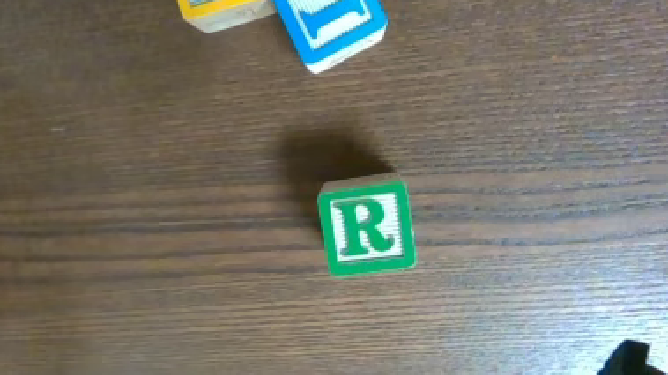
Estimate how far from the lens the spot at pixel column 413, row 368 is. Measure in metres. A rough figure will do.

0.24 m

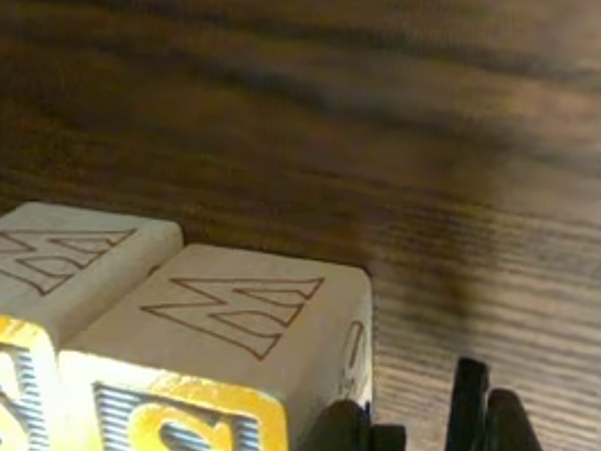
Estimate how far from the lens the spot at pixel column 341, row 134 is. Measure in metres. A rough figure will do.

0.10 m

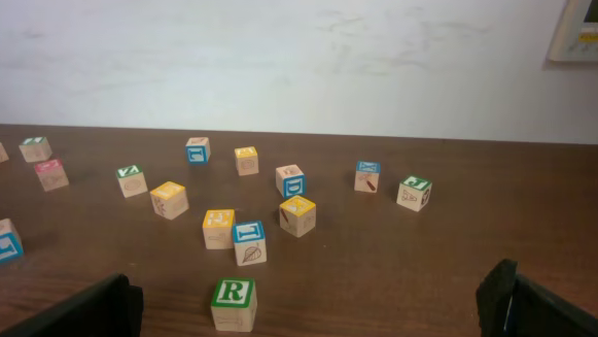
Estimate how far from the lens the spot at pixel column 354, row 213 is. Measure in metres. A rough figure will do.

0.41 m

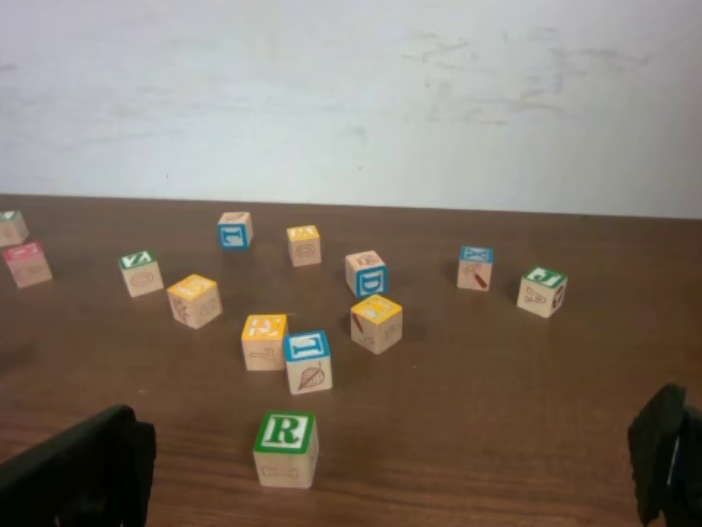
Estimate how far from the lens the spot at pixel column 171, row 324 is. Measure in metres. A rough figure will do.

0.42 m

